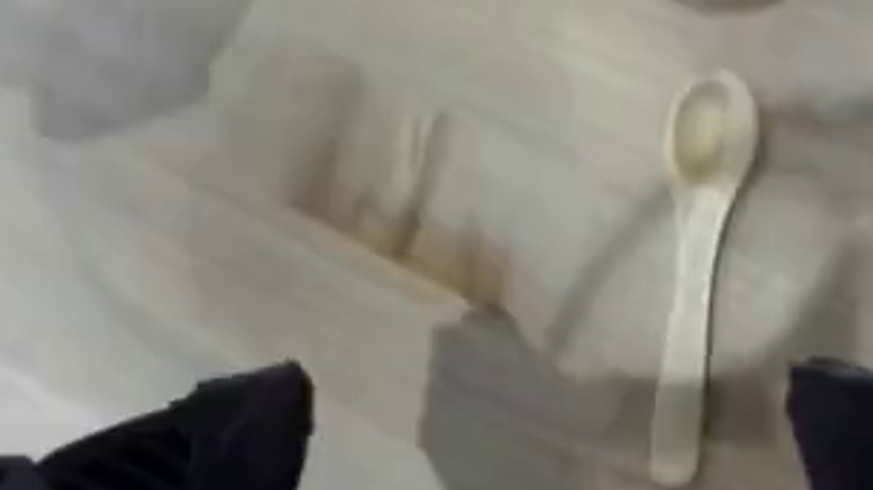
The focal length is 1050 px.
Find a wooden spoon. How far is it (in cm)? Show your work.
Pixel: (711, 144)
Endpoints: (696, 470), (717, 75)
Span in the image = √((717 − 696)² + (470 − 75)²) = 396 px
Actual span ≈ 10.6 cm
Distance = focal length × actual span / span in the image = 1050 × 10.6 / 396 = 28.1 cm
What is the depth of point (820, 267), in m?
0.275
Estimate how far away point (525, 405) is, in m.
0.301
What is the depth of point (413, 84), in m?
0.302
